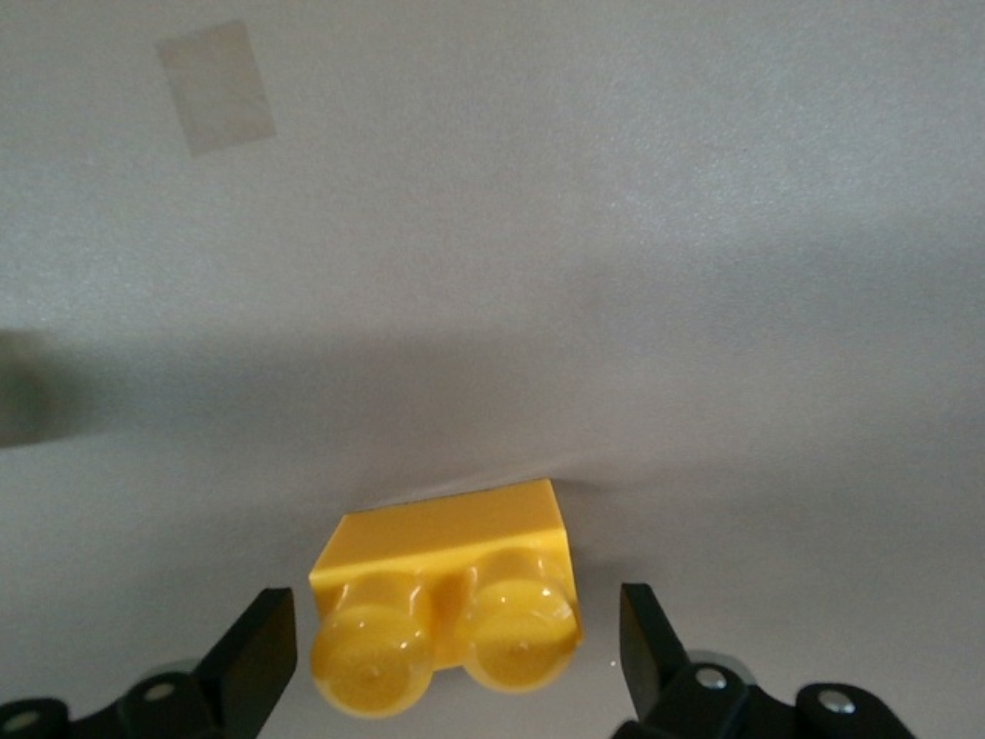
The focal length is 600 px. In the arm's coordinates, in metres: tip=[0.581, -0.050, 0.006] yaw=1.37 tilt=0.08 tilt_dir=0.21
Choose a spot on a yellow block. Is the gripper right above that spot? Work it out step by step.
Yellow block: at (448, 591)
Where the gripper would land: (459, 601)
Error right in the picture ≈ -0.001 m
Error up in the picture ≈ 0.015 m
Picture right, in the arm's axes = (cos(yaw), sin(yaw)) = (cos(1.37), sin(1.37)) = (0.199, 0.980)
Picture up, in the arm's axes = (-sin(yaw), cos(yaw)) = (-0.980, 0.199)
Move = error right × picture right + error up × picture up = -0.001 × (0.199, 0.980) + 0.015 × (-0.980, 0.199) = (-0.015, 0.002) m
Goal = tip + move = (0.581, -0.050) + (-0.015, 0.002) = (0.566, -0.048) m
Distance to move = √((-0.015)² + 0.002²) = 0.015 m
Lined up (within 0.02 m)? 0.015 < 0.02, so yes
